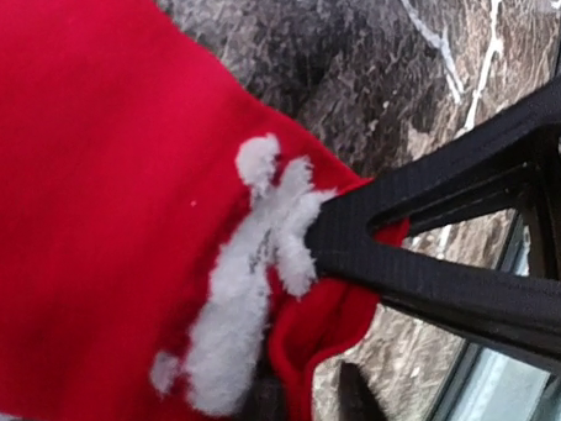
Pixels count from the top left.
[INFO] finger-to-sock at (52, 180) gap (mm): 71
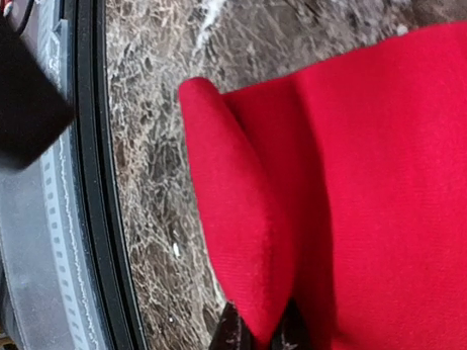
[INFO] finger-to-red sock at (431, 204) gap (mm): 47
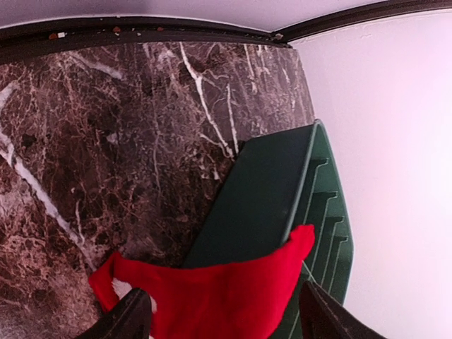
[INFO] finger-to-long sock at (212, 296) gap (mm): 29
